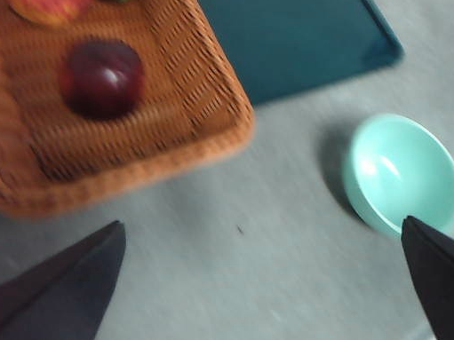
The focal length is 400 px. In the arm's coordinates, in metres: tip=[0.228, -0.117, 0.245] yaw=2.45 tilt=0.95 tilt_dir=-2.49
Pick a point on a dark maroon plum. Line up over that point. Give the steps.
Dark maroon plum: pixel (101, 75)
Going straight down, the gripper lands at: (178, 322)
Offset right in the image: about -0.083 m
Offset up in the image: about 0.155 m
Image right, in the arm's axes = (cos(yaw), sin(yaw)) = (cos(2.45), sin(2.45)) = (-0.770, 0.638)
Image up, in the arm's axes = (-sin(yaw), cos(yaw)) = (-0.638, -0.770)
Move = offset right * image right + offset up * image up = -0.083 * (-0.770, 0.638) + 0.155 * (-0.638, -0.770) = (-0.035, -0.172) m
Goal = tip + move = (0.228, -0.117) + (-0.035, -0.172) = (0.193, -0.289) m
Length of the move = sqrt((-0.035)^2 + (-0.172)^2) = 0.176 m
Already lined up (within 0.02 m)? 0.176 >= 0.02, so no
